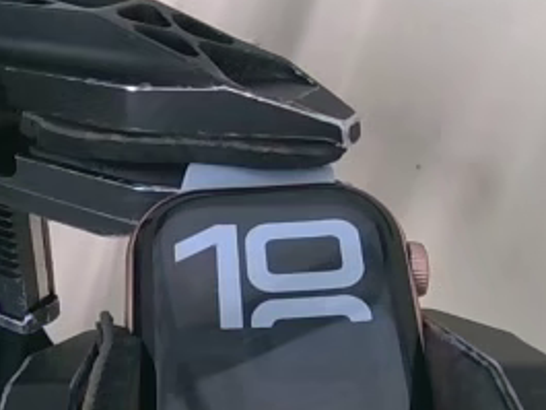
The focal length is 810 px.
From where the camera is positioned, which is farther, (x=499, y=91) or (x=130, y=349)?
(x=499, y=91)

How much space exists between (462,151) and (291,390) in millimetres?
104

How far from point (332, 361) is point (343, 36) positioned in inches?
5.80

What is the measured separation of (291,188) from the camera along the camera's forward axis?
0.10 metres

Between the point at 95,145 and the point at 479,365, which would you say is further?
the point at 95,145

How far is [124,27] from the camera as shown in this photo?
0.367ft

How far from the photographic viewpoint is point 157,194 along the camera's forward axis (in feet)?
0.38

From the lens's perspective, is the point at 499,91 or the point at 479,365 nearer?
the point at 479,365

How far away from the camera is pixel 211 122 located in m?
0.11

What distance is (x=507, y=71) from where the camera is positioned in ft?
0.57

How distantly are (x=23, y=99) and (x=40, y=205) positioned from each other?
0.059 feet

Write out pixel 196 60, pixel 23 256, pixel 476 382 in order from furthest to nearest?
pixel 23 256
pixel 196 60
pixel 476 382

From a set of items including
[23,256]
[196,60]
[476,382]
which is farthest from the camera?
[23,256]

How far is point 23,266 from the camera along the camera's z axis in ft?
0.51

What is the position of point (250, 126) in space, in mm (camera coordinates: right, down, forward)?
(-3, -10, 110)

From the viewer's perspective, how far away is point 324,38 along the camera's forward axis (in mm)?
232

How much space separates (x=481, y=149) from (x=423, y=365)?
9.2cm

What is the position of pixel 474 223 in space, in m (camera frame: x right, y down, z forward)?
(0.041, 0.004, 0.175)

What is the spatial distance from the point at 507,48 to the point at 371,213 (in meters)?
0.09

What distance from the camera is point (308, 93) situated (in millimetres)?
113

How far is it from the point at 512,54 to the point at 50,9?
100mm

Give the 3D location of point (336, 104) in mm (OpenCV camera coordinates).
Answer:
(8, -14, 113)

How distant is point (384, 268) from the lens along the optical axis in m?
0.10
